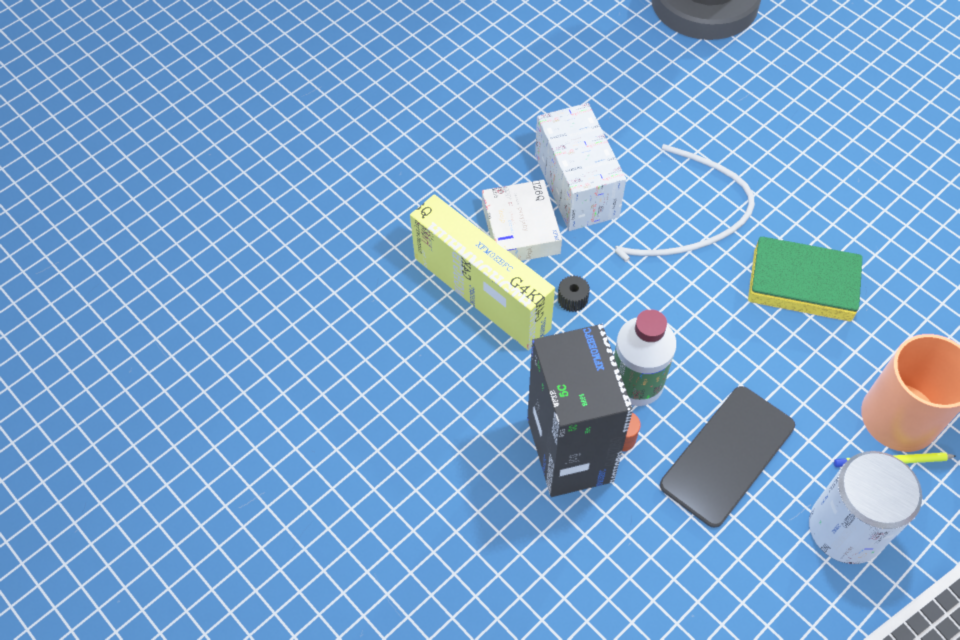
Q1. the box at (482, 271) or the can at (865, 507) nearer to camera
A1. The can

Q2. need distance the can at (865, 507) to the box at (482, 271)
Answer in centimetres. No need to be exact. Don't use digits.
A2. Forty-three centimetres

Q3. Roughly how far is the point at (80, 81) from the point at (653, 356) in the actual scene in centimetres? No need to be exact. Don't use digits.
A3. Eighty-three centimetres

Q4. In the actual world, the point at (557, 426) is how far from the point at (168, 162) in centimetres? No need to be exact. Don't use digits.
A4. Sixty-four centimetres

Q5. How far away from the viewer does the point at (80, 81) sit in centimetres? No need to be exact. Don't use digits.
A5. One hundred thirty-four centimetres

Q6. Depth order question: does the point at (895, 361) come after the point at (19, 54) going away from the camera? Answer yes or no.
A6. No

